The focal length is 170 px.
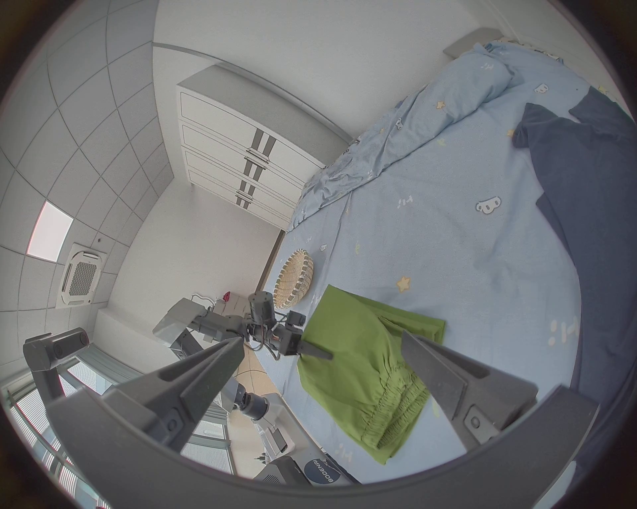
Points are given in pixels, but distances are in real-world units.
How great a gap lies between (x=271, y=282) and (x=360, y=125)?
5.319 feet

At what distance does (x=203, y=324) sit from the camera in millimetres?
353

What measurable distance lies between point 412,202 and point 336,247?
0.328m

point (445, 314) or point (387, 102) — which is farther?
point (387, 102)

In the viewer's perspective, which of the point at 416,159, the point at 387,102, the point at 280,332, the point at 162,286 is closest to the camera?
the point at 280,332

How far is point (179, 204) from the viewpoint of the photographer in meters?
2.983

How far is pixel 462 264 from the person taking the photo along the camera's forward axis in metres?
0.247

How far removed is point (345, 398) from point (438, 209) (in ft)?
1.429

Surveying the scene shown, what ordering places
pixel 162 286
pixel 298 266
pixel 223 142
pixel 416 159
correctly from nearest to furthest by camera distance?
pixel 416 159, pixel 298 266, pixel 223 142, pixel 162 286

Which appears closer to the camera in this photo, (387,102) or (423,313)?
(423,313)

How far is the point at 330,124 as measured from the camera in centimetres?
142.6

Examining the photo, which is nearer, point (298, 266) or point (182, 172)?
point (298, 266)

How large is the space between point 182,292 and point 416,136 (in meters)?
4.024

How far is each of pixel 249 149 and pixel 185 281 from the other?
2.932 metres

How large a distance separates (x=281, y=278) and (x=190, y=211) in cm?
350.9

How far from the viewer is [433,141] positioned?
1.377 ft

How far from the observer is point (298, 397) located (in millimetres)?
433

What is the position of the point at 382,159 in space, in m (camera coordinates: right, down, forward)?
(0.251, -0.368, 0.587)

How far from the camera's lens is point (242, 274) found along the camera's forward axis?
3427 millimetres

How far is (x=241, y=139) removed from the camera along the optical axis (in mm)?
1284

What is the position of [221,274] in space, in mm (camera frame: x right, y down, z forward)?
(-1965, 400, 3230)

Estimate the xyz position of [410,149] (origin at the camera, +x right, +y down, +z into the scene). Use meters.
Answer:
(0.322, -0.366, 0.493)

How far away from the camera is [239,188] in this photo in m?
2.007
